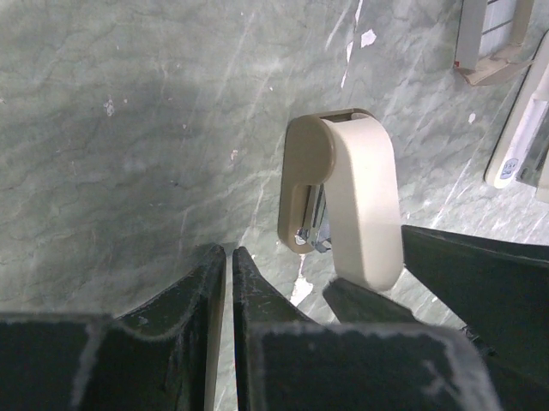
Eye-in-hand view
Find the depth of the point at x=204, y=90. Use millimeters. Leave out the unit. 118
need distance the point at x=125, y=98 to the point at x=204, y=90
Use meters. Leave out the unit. 0.026
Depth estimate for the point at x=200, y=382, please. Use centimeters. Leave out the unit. 7.7
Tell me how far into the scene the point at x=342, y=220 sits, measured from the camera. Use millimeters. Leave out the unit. 135
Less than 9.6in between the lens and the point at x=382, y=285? Yep
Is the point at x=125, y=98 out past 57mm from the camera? Yep
